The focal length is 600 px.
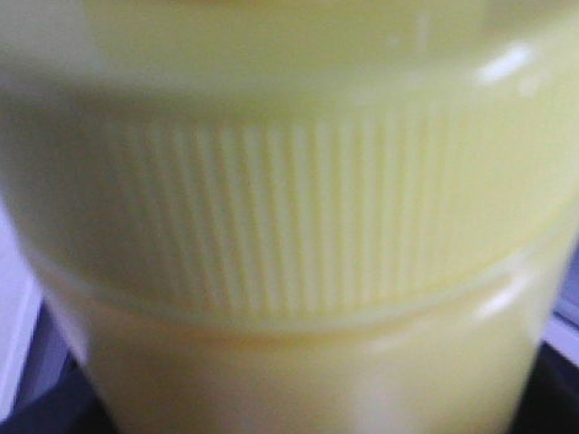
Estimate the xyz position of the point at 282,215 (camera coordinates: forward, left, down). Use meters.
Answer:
(0.051, 0.001, 0.000)

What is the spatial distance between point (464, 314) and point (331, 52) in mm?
34

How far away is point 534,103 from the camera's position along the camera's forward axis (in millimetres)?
81

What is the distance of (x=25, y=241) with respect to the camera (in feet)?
0.219

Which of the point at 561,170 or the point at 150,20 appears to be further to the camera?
the point at 561,170

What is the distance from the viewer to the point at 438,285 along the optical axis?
66 millimetres

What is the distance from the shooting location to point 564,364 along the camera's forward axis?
0.080m

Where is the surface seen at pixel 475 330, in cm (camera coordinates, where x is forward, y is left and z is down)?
(7.2, -2.2, 1.4)

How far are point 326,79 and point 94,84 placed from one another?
0.023m

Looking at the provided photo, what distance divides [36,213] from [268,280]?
24 mm

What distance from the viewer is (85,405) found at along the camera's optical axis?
0.074 m

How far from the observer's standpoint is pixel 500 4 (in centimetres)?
8.5

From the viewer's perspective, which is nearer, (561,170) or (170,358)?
(170,358)

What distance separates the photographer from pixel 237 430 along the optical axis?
7.0 cm

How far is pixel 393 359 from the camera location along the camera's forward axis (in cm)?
6.7

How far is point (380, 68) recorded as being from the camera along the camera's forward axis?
0.067 metres

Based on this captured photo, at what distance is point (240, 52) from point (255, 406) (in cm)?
3.8

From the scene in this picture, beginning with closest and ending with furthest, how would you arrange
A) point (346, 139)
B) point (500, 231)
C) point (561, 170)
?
point (346, 139)
point (500, 231)
point (561, 170)

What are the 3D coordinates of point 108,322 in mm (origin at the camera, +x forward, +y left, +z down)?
(68, 20, 12)

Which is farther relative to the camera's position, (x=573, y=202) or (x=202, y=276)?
(x=573, y=202)

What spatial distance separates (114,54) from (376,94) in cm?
2.8

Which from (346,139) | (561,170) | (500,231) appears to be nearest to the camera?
(346,139)

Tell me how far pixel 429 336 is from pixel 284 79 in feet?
0.106
